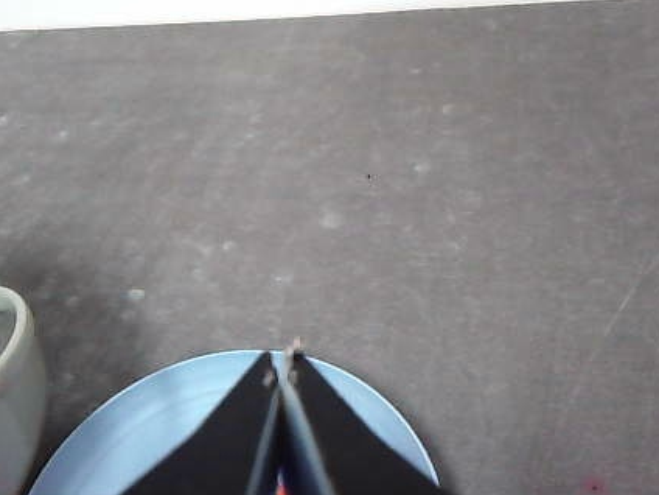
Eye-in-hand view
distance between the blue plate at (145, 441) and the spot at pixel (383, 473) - 315 millimeters
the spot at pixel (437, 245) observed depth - 470 millimeters
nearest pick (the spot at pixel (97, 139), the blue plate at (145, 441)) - the blue plate at (145, 441)
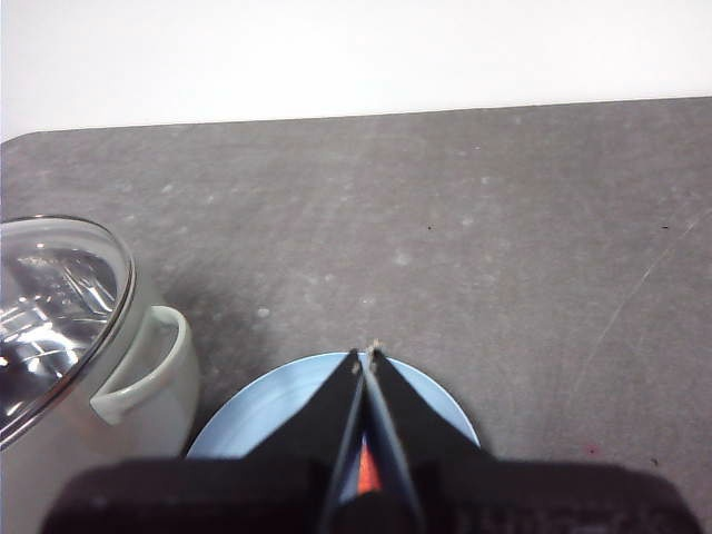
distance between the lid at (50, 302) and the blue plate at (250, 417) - 192 millimeters
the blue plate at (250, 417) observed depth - 373 millimeters
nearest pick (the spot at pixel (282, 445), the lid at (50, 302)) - the spot at pixel (282, 445)
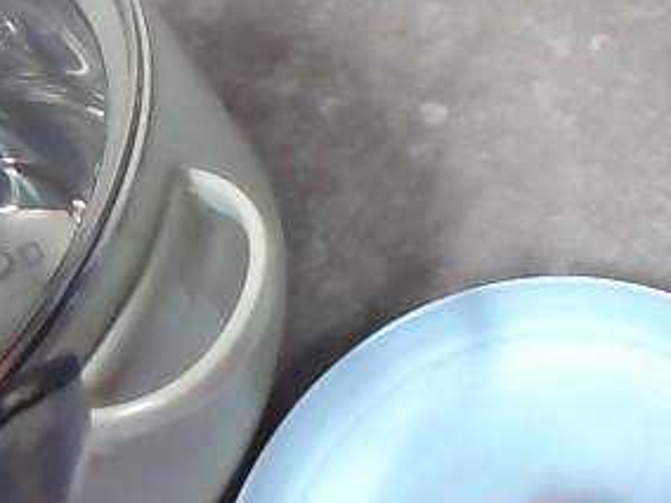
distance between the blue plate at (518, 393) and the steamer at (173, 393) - 140 millimeters
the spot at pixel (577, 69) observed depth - 410 millimeters
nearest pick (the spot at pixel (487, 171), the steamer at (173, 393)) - the steamer at (173, 393)
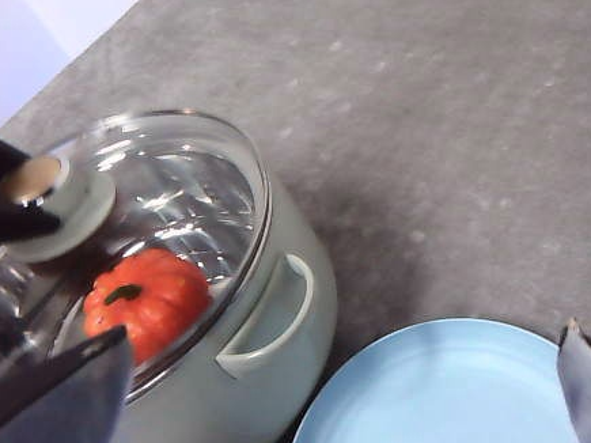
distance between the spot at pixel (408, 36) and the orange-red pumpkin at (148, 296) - 418 millimeters
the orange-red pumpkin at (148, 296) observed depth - 394 millimeters
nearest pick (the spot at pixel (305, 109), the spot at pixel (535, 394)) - the spot at pixel (535, 394)
